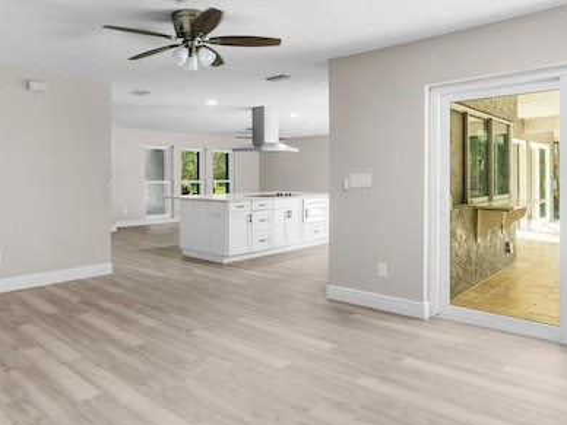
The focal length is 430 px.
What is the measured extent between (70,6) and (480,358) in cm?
371

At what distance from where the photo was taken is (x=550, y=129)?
3536 mm

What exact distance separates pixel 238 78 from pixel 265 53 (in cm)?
107

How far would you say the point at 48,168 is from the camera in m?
4.61

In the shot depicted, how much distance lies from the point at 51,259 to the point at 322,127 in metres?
7.06

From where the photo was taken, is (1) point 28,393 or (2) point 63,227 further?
(2) point 63,227

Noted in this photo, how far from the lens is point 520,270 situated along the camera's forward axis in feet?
13.4

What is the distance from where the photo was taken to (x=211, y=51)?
3.10 m

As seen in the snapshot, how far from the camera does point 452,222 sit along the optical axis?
4.10 m

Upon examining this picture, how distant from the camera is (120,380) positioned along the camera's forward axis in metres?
2.54

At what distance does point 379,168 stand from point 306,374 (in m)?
2.13

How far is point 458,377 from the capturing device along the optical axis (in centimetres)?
282

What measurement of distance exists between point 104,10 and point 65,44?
3.25 ft

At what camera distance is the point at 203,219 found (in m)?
6.37

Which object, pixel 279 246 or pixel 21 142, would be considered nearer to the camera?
pixel 21 142

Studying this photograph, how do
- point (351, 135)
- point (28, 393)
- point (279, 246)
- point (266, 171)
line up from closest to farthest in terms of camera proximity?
point (28, 393)
point (351, 135)
point (279, 246)
point (266, 171)

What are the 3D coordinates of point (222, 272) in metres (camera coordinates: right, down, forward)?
(-0.81, 0.77, 5.60)

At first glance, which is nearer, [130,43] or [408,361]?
[408,361]

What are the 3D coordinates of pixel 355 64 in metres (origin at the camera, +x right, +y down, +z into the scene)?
(0.68, -1.45, 4.20)

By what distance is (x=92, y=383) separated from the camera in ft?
8.17

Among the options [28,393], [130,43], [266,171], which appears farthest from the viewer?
[266,171]

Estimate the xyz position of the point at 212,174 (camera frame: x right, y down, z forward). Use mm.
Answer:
(-2033, -1086, 11864)

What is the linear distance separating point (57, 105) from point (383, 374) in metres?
4.31
